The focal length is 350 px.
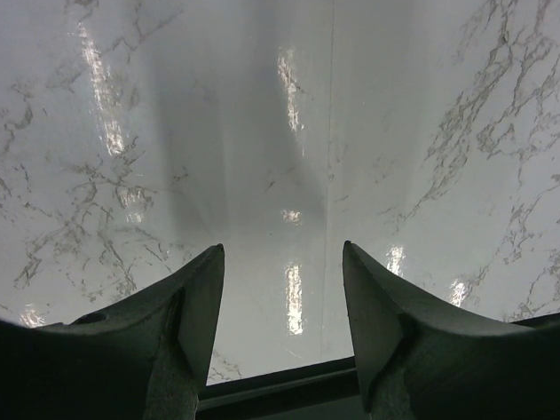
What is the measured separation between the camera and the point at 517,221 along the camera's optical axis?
0.195m

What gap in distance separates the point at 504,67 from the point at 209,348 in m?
0.168

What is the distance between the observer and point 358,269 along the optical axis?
0.117 m

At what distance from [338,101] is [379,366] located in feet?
0.325

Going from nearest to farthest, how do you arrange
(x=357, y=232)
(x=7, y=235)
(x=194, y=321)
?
(x=194, y=321)
(x=7, y=235)
(x=357, y=232)

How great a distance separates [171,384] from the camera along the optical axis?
3.29 inches

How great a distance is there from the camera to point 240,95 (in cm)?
13.3

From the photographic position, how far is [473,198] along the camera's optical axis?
0.590ft

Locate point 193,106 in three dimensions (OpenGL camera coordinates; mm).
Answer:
(-33, 39, -131)

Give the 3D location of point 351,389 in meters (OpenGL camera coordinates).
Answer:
(0.050, -0.125, -0.240)

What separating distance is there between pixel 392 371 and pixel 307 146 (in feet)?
0.310

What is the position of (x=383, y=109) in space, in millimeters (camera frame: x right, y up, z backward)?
(44, 43, -147)

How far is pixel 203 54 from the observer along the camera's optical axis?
0.123 metres

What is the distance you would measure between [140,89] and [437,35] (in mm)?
116

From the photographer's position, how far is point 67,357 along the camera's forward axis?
4.8cm

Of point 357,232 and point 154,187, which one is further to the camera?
point 357,232

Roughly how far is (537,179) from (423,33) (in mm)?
108

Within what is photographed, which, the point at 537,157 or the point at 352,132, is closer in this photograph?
the point at 352,132

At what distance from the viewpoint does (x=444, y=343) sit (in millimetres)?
55

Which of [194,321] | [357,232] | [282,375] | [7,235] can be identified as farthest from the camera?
[282,375]

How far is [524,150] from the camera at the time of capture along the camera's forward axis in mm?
172

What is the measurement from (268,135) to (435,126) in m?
0.076
